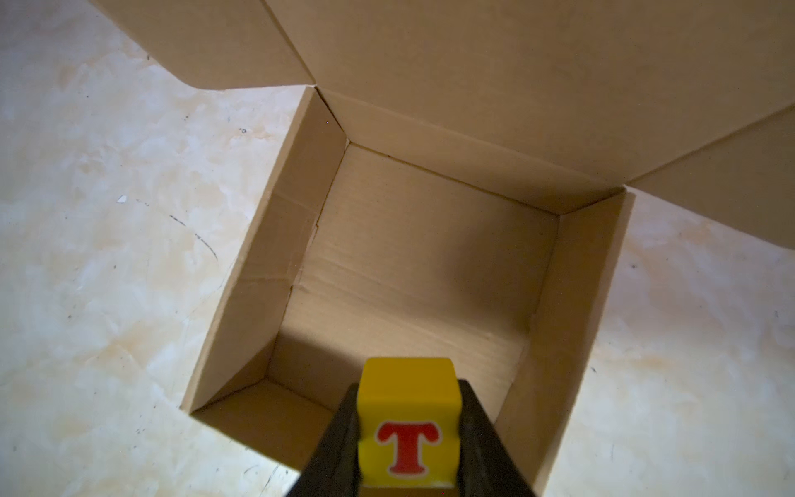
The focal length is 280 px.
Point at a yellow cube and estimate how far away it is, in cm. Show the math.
Location: (410, 394)
Opposite edges: (359, 422), (458, 422)
Size in pixels = 458 − 359 = 99 px
Real size ≈ 2.6 cm
Depth = focal length × real size / size in pixels = 280 × 2.6 / 99 = 7.4 cm
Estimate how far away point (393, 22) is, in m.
0.080
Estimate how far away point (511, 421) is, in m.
0.143
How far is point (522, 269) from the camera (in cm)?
16.3
